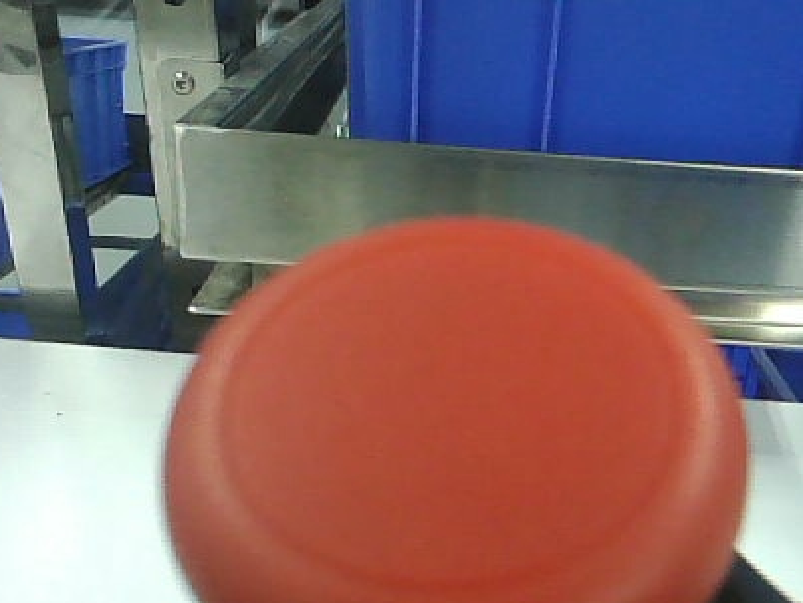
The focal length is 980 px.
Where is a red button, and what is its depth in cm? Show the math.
Position in the image: (458, 457)
Edge pixels: (167, 472), (744, 472)
Span in pixels = 744 - 167 = 577 px
True span ≈ 4.3 cm
Distance from the camera = focal length * true span / span in pixels = 980 * 4.3 / 577 = 7.3 cm
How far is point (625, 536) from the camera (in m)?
0.068
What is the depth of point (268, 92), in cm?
60.1
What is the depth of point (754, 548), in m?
0.510
